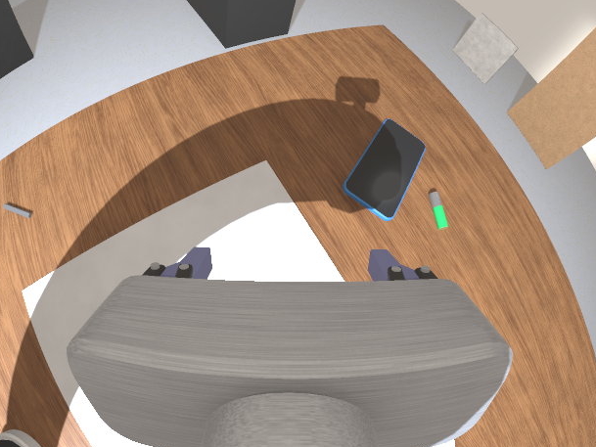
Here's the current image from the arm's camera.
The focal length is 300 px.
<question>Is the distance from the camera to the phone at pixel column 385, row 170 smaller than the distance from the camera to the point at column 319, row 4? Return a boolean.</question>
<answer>True</answer>
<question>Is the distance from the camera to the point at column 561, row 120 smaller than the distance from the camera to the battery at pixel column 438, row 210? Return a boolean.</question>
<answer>False</answer>
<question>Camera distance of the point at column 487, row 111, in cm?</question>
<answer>205.8 cm.</answer>
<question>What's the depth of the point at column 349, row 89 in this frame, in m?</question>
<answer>0.418 m.</answer>
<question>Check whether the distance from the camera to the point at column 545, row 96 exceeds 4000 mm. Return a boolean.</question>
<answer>False</answer>
